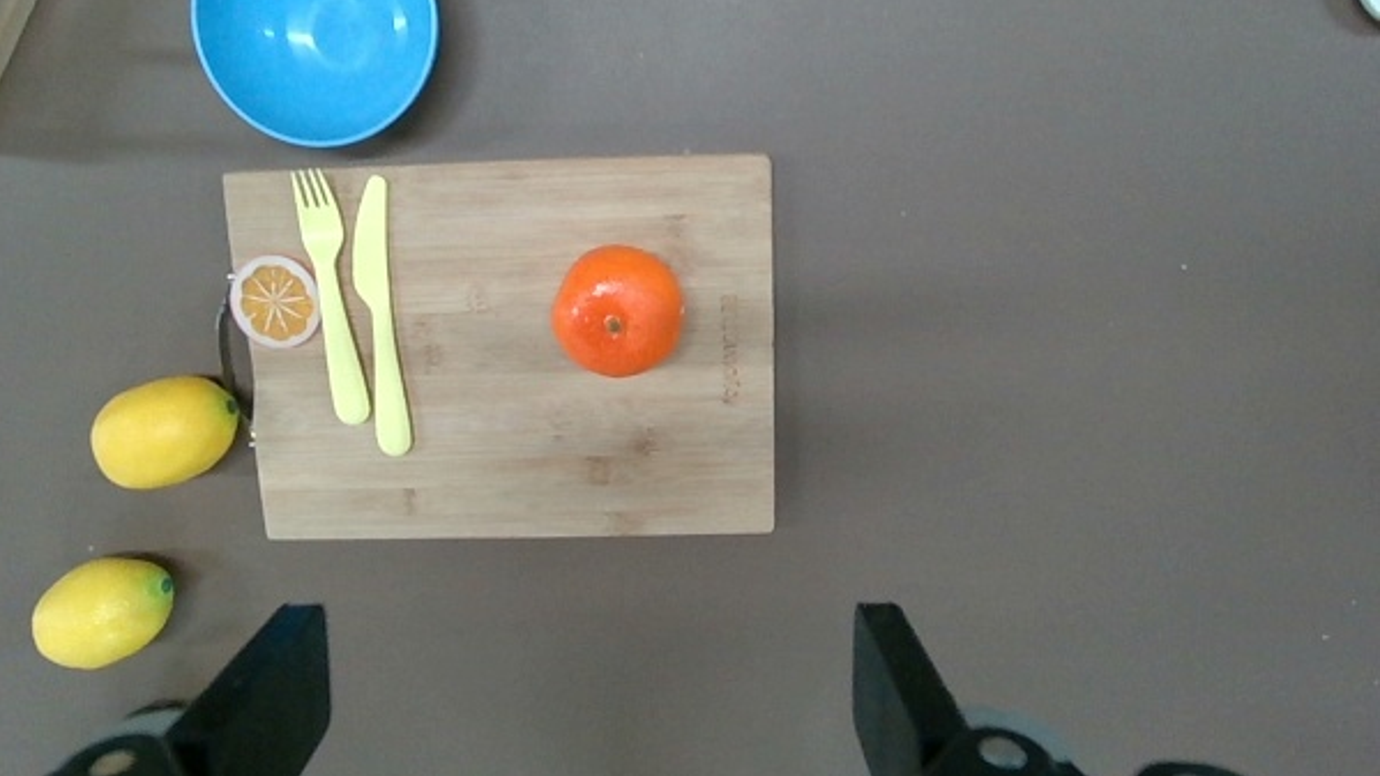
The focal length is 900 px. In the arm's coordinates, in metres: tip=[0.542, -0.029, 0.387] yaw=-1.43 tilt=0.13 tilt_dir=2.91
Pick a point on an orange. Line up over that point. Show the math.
Orange: at (620, 300)
Going straight down, the gripper lands at: (660, 271)
Offset right in the image ≈ -0.021 m
Offset up in the image ≈ -0.012 m
Image right, in the arm's axes = (cos(yaw), sin(yaw)) = (cos(-1.43), sin(-1.43)) = (0.140, -0.990)
Image up, in the arm's axes = (-sin(yaw), cos(yaw)) = (0.990, 0.140)
Move = offset right · image right + offset up · image up = -0.021 · (0.140, -0.990) + (-0.012) · (0.990, 0.140) = (-0.015, 0.019) m
New position = tip + move = (0.542, -0.029) + (-0.015, 0.019) = (0.527, -0.010) m
Length of the move = √((-0.015)² + 0.019²) = 0.024 m
Already lined up (within 0.02 m)? 0.024 ≥ 0.02, so no
